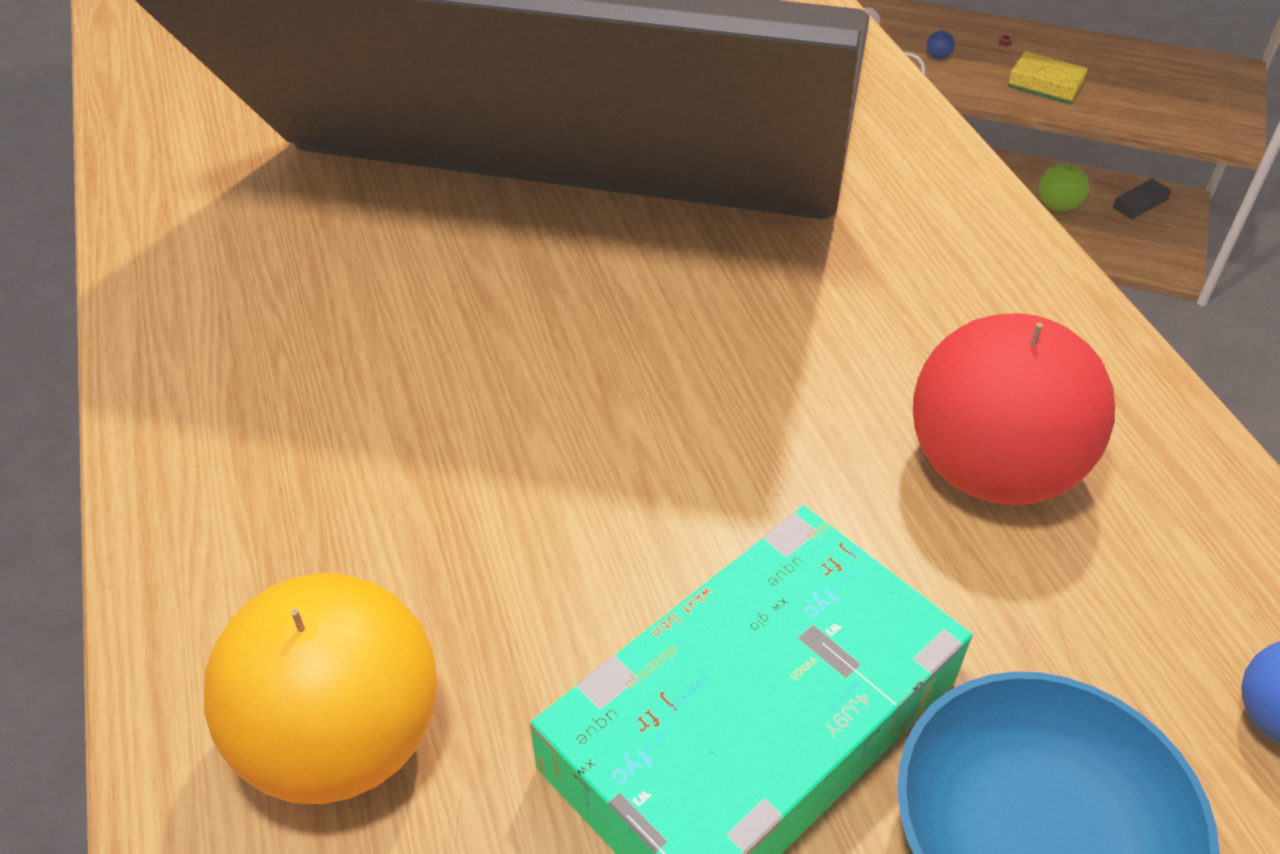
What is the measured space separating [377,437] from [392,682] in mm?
175

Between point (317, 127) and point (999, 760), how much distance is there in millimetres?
473

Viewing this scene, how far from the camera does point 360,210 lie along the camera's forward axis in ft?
2.15

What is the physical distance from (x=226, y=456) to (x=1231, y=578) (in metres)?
0.43

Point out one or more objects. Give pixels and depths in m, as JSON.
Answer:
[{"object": "laptop", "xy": [555, 88], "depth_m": 0.541}]

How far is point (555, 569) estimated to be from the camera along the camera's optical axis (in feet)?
1.62

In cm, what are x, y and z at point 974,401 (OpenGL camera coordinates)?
(13.2, 1.0, -47.2)

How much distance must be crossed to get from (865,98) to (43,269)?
63.26 inches

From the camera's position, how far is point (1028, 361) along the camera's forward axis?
47.1cm

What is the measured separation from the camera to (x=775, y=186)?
24.31 inches

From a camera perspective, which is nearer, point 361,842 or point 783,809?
point 783,809

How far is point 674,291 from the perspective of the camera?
611 millimetres

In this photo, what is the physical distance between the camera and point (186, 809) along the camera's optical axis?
1.390ft

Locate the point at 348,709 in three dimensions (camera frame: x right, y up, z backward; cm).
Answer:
(-9.3, -9.0, -38.2)

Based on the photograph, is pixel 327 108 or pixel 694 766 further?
pixel 327 108

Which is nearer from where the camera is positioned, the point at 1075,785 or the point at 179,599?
the point at 1075,785

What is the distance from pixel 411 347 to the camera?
0.58 metres

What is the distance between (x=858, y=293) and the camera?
61.0 centimetres
